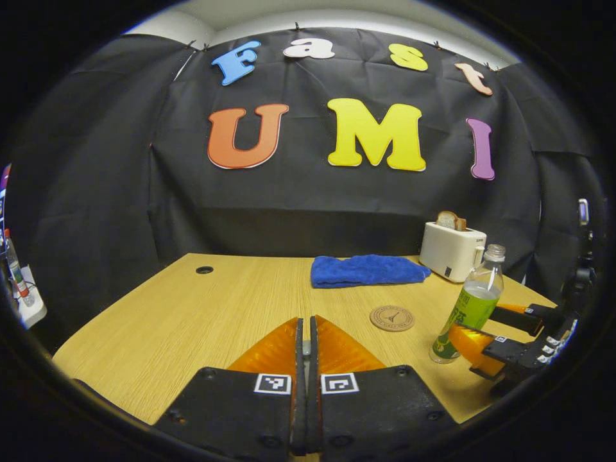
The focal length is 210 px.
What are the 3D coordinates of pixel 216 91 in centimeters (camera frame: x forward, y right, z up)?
(62.7, -39.2, 69.4)

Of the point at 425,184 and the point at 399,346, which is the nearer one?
the point at 399,346

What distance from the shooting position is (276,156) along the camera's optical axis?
0.629 meters

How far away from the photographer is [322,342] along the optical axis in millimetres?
105

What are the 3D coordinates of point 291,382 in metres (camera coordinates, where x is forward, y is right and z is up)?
(0.062, -0.006, -0.071)

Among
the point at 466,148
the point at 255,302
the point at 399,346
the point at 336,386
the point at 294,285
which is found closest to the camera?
the point at 336,386

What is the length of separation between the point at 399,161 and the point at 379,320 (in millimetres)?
553

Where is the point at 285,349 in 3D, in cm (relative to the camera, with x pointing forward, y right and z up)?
(9.6, -1.2, -7.5)

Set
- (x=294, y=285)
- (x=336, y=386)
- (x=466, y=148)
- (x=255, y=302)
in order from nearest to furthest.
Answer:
(x=336, y=386) → (x=255, y=302) → (x=294, y=285) → (x=466, y=148)

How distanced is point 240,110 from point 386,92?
1.852 ft

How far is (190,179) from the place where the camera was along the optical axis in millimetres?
635

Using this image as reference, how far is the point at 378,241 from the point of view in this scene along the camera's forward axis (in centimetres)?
64.5

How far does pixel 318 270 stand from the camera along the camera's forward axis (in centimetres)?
49.3

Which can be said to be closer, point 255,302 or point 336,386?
point 336,386

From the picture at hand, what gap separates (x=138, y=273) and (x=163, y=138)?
1.998 ft

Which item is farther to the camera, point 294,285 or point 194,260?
point 194,260

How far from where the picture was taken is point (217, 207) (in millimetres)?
644

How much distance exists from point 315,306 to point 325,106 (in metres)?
0.705

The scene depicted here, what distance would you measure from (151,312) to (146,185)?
592mm

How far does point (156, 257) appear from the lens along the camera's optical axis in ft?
2.121

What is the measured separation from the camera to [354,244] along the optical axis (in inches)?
25.50

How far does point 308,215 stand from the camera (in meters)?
0.632

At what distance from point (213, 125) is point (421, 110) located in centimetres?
80.0
